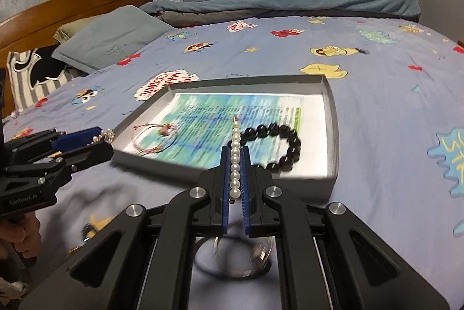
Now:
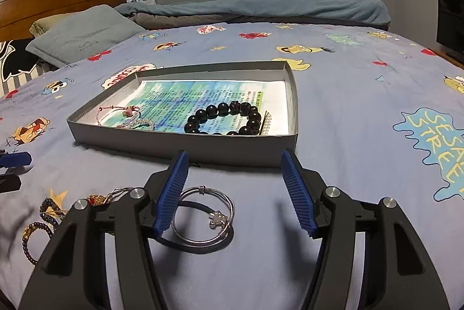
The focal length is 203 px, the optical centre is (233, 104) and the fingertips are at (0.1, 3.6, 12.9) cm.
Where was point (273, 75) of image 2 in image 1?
[311, 89]
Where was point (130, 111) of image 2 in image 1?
[166, 129]
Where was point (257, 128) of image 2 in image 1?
[297, 155]
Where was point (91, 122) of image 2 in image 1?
[127, 142]
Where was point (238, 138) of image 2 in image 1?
[279, 179]
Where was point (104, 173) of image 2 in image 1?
[145, 199]
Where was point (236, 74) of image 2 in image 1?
[273, 87]
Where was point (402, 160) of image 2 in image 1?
[431, 192]
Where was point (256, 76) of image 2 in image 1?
[294, 89]
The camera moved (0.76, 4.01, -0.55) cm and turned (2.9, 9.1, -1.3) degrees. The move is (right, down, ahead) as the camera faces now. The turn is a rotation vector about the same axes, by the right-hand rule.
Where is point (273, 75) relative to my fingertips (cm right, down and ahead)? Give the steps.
Match in image 1: (311, 89)
Lens distortion: small
With the camera's turn undone = (311, 89) rotated by (-2.9, -9.1, 1.3) degrees = (276, 101)
Parallax in y = 101 − 75 = 26 px
Pixels from centre = 101 − 104 = -3 px
Depth = (focal length × move down − pixels from centre × move ahead) ÷ parallax = (203 × 4.01 − (-3) × (-0.55)) ÷ 26 = (814.03 − 1.65) ÷ 26 = 812.38 ÷ 26 = 31.2 cm
Right of the camera ≈ 6.3 cm
Down from the camera ≈ -4.5 cm
From the fingertips = (right, down, depth) − fingertips = (6.3, -4.5, 31.2) − (0.1, 3.6, 12.9) = (6.2, -8.1, 18.3) cm
Between the fingers? no
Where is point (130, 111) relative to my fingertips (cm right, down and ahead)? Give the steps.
Match in image 1: (166, 129)
Lens distortion: significant, but it mostly cancels in the depth
With the camera's turn undone = (166, 129) rotated by (-2.9, -9.1, 1.3) degrees = (126, 140)
Parallax in y = 140 − 111 = 29 px
Pixels from centre = 140 − 104 = 36 px
Depth = (focal length × move down − pixels from centre × move ahead) ÷ parallax = (203 × 4.01 − 36 × (-0.55)) ÷ 29 = (814.03 − (-19.8)) ÷ 29 = 833.83 ÷ 29 = 28.8 cm
Right of the camera ≈ -16.0 cm
Down from the camera ≈ 1.0 cm
From the fingertips = (right, down, depth) − fingertips = (-16.0, 1.0, 28.8) − (0.1, 3.6, 12.9) = (-16.1, -2.6, 15.9) cm
Between the fingers? no
